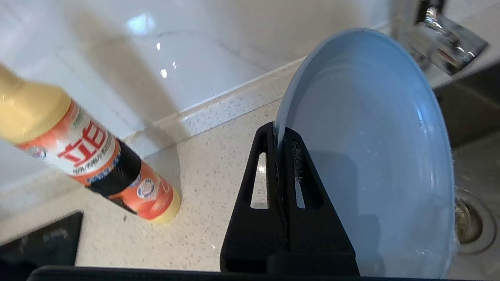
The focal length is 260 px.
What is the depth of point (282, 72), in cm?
39.6
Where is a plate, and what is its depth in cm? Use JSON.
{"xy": [371, 148], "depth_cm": 19.1}
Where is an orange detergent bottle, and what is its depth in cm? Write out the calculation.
Pixel: (90, 156)
Endpoints: (68, 174), (98, 122)
Apparent size = sqrt((98 - 68)^2 + (174 - 122)^2) = 60 px
True size: about 5.5 cm
Depth = focal length * true size / apparent size = 260 * 5.5 / 60 = 23.8 cm
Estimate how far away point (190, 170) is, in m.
0.391
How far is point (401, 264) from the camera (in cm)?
17.8
